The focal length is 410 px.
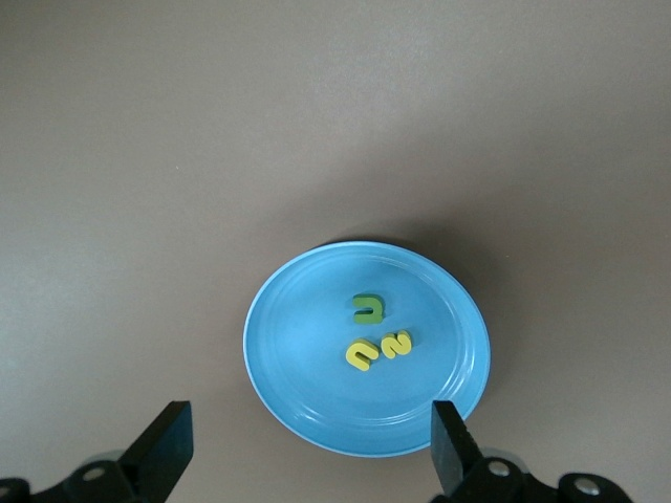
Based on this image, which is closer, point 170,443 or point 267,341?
point 170,443

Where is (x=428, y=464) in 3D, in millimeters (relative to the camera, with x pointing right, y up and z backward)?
(84, -196, -379)

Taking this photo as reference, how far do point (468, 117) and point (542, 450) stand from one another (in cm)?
29.4

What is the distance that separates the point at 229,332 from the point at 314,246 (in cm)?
11.4

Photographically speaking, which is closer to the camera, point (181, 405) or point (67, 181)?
point (181, 405)

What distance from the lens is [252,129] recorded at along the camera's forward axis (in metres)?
0.30

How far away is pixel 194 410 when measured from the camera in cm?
39.4

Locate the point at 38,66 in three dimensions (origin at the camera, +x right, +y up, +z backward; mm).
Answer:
(-230, 145, -308)

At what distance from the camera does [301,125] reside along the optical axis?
0.30 meters

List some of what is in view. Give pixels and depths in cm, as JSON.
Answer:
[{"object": "blue plate", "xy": [305, 336], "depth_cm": 34.9}]

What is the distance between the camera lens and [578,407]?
1.119ft

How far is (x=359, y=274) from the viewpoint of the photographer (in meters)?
0.32

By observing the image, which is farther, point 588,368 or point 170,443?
point 588,368

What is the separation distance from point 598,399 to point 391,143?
273 millimetres

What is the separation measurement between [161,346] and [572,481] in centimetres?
35.6

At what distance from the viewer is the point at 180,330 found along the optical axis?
1.204 feet

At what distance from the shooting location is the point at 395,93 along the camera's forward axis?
11.14 inches

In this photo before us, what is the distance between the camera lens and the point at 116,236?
1.132 ft
